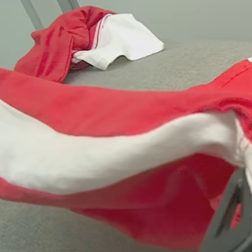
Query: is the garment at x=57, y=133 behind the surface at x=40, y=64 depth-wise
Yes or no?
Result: no
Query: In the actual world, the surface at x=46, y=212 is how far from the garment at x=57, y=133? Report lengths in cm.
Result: approx. 18.7 cm
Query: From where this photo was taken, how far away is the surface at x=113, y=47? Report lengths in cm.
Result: approx. 56.9 cm
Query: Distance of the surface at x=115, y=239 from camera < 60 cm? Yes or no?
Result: yes
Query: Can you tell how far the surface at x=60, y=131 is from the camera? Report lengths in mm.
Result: approx. 189 mm
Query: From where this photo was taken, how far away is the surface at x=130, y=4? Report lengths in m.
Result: approx. 1.020 m
